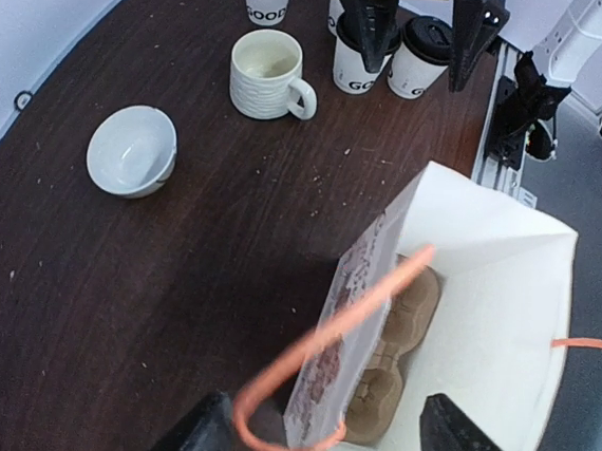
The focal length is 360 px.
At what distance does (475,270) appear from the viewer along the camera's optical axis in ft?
0.944

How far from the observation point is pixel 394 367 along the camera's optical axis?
343 mm

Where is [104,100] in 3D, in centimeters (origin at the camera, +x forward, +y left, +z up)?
(46.8, 30.4, 19.0)

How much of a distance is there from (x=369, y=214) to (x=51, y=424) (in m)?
0.511

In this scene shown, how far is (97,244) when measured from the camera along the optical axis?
16.13 inches

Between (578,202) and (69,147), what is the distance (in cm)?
84.2

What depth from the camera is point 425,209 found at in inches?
8.18

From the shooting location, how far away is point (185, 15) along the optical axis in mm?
527

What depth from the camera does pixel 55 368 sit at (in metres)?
0.359

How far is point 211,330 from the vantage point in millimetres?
397

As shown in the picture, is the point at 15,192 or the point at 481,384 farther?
the point at 15,192

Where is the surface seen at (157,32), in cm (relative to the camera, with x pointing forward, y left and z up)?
(51.3, 24.7, 32.7)

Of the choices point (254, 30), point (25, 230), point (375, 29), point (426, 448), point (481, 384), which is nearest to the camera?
point (426, 448)

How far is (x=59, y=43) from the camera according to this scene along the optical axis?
1.608ft

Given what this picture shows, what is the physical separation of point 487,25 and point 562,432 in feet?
1.884

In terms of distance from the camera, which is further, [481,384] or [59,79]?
[59,79]

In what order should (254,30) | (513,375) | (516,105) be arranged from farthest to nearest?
(254,30) → (516,105) → (513,375)

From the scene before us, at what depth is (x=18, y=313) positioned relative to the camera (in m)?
0.371

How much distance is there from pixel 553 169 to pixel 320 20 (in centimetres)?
48.9

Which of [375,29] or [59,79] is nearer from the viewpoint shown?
[375,29]

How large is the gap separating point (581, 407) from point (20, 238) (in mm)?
895

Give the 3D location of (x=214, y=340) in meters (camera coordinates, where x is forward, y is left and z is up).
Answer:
(0.394, 0.102, -0.134)

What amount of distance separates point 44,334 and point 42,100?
14.48 inches
